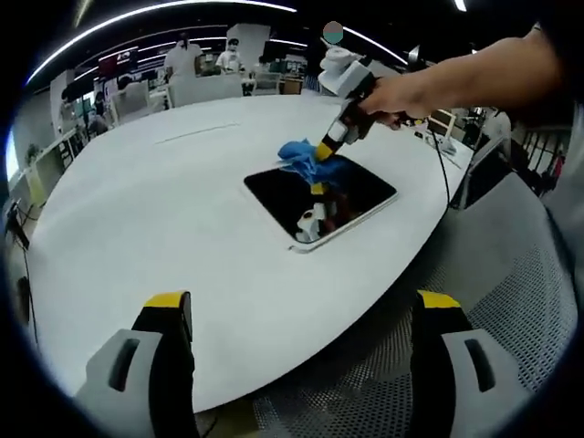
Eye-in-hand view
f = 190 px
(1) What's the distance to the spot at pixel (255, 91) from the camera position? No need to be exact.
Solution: 265 cm.
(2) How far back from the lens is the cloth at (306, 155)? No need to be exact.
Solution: 34 cm.
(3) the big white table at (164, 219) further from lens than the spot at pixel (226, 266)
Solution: Yes.
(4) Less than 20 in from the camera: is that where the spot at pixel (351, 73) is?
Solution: Yes.
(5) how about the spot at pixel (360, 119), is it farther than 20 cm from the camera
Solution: Yes.
